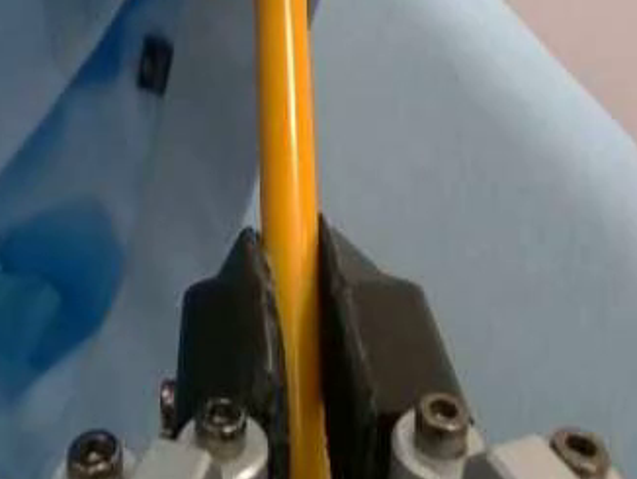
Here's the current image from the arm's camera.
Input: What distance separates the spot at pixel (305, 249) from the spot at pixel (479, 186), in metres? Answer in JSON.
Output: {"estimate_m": 0.433}
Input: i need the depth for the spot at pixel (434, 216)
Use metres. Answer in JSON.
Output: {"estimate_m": 0.545}
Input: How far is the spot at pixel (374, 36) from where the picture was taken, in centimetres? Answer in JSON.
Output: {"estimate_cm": 54.1}
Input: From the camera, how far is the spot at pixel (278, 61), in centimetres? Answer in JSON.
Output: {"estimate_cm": 12.8}
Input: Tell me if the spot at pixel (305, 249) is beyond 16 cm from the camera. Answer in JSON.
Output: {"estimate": false}
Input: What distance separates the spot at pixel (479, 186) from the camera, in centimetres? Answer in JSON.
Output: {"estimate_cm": 53.5}
